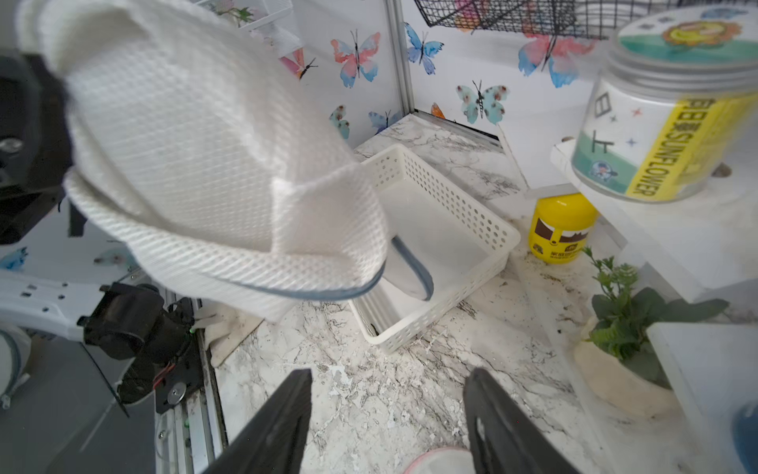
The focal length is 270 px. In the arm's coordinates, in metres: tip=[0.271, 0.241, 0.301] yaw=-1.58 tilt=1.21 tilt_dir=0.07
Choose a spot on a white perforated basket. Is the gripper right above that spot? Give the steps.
White perforated basket: at (462, 241)
Where the gripper would land: (435, 461)
Error right in the image ≈ 0.086 m
Error up in the image ≈ 0.293 m
Image right, in the arm's axes = (cos(yaw), sin(yaw)) = (cos(-1.58), sin(-1.58)) = (-0.009, -1.000)
Image up, in the arm's axes = (-sin(yaw), cos(yaw)) = (1.000, -0.009)
Move = error right × image right + error up × image up = 0.086 × (-0.009, -1.000) + 0.293 × (1.000, -0.009) = (0.292, -0.089) m
New position = tip + move = (0.271, 0.241) + (0.292, -0.089) = (0.563, 0.152) m
Distance to move = √(0.292² + (-0.089)²) = 0.305 m
Lined up (within 0.02 m)? 0.305 ≥ 0.02, so no
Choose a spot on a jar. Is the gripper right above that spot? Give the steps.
Jar: at (564, 218)
Where the gripper would land: (435, 461)
Error right in the image ≈ 0.198 m
Error up in the image ≈ 0.217 m
Image right, in the arm's axes = (cos(yaw), sin(yaw)) = (cos(-1.58), sin(-1.58)) = (-0.009, -1.000)
Image up, in the arm's axes = (-sin(yaw), cos(yaw)) = (1.000, -0.009)
Move = error right × image right + error up × image up = 0.198 × (-0.009, -1.000) + 0.217 × (1.000, -0.009) = (0.215, -0.200) m
New position = tip + move = (0.271, 0.241) + (0.215, -0.200) = (0.486, 0.041) m
Distance to move = √(0.215² + (-0.200)²) = 0.294 m
Lined up (within 0.02 m)? 0.294 ≥ 0.02, so no
